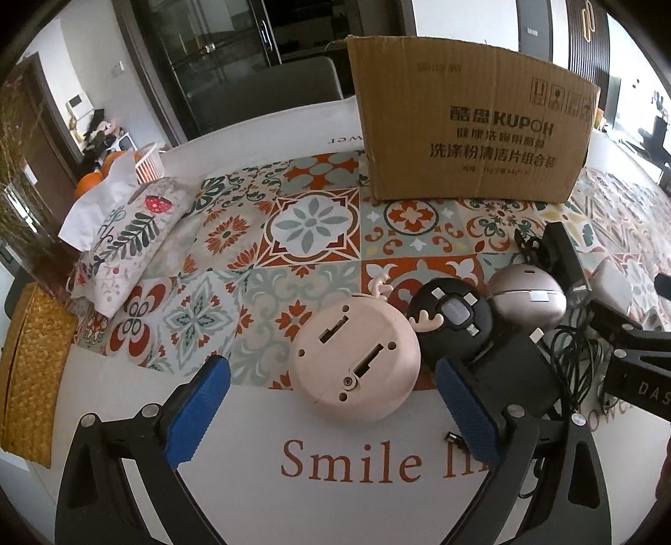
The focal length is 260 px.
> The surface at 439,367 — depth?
105 mm or so.
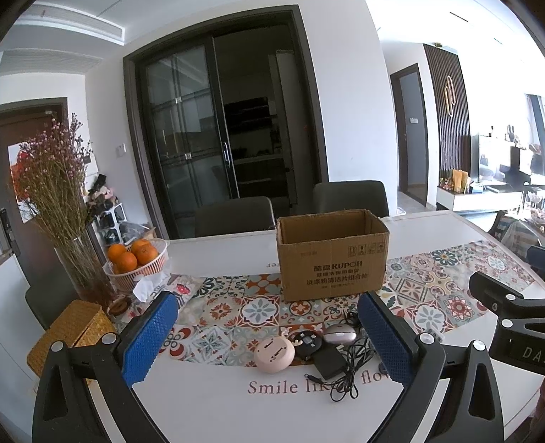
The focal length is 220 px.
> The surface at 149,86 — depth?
1420 mm or so.
